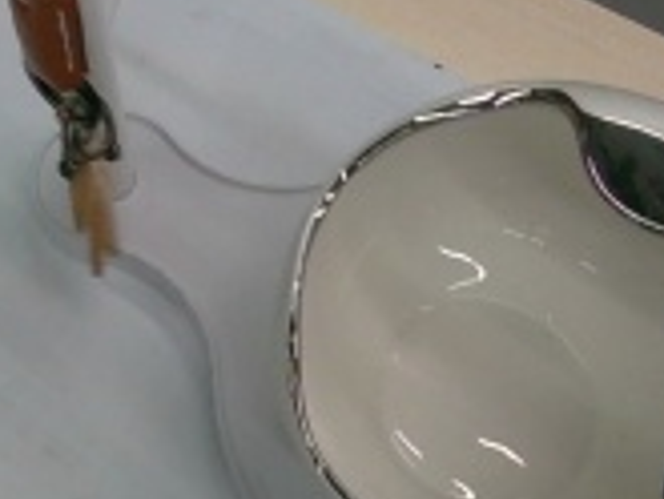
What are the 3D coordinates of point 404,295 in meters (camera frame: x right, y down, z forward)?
(0.021, 0.015, 0.281)

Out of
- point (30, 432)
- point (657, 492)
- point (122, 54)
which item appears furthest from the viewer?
point (122, 54)

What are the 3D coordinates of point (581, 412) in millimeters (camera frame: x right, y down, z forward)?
(75, 51, 287)

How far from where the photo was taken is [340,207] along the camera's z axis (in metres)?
0.233

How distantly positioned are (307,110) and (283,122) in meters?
0.010

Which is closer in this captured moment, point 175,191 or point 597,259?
point 597,259

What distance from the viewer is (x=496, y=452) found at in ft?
0.930

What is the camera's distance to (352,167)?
0.228 metres

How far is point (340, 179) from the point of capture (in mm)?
229

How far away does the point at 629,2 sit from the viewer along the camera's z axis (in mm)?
1273

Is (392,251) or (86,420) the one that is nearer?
(392,251)

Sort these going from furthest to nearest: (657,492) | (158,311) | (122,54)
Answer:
(122,54)
(158,311)
(657,492)

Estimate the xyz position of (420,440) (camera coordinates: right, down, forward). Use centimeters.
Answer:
(2.7, 6.1, 28.3)

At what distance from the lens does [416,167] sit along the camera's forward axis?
0.240 meters

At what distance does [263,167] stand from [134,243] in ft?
0.184

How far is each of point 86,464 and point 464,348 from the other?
129 millimetres

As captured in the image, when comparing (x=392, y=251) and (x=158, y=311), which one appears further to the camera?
(x=158, y=311)

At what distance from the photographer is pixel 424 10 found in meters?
0.378

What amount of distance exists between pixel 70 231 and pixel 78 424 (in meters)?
0.069

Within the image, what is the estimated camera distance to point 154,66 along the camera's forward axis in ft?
1.107

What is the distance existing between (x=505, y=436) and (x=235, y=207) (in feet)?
0.385

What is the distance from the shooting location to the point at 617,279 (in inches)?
10.60
